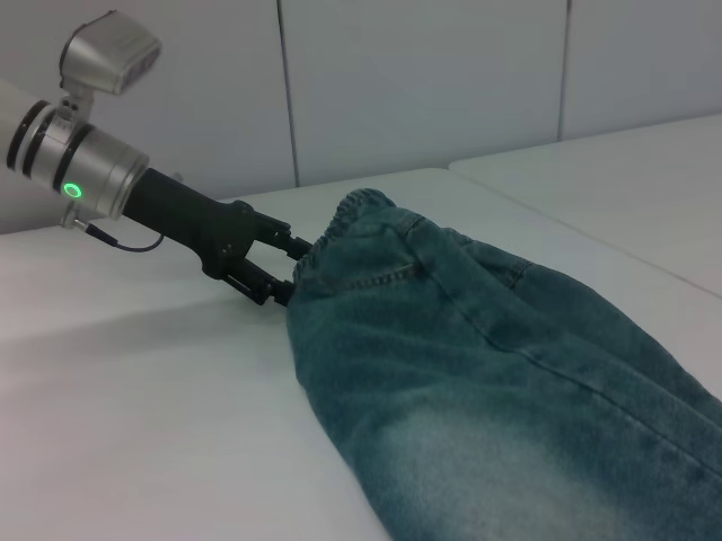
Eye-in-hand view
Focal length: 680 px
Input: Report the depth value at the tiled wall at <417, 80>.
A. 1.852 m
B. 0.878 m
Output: B
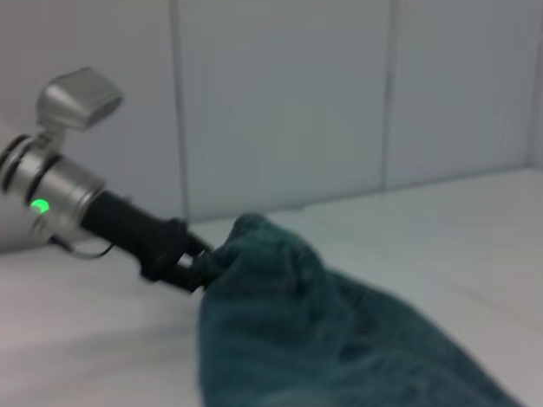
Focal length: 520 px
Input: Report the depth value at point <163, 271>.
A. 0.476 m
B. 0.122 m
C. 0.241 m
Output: A
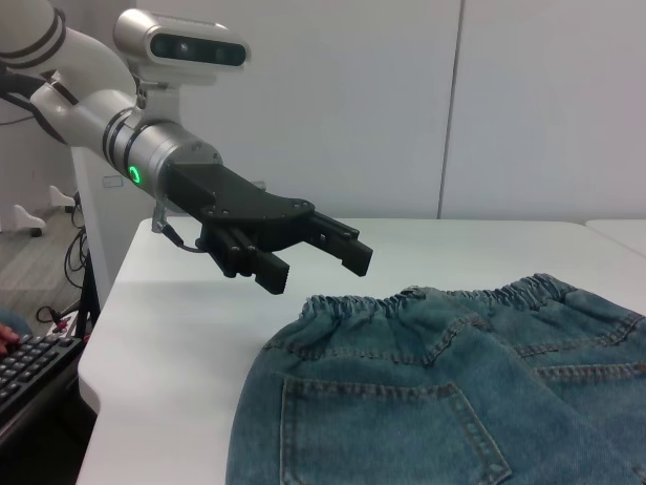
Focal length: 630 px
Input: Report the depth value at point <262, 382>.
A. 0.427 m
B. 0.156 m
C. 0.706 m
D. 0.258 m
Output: A
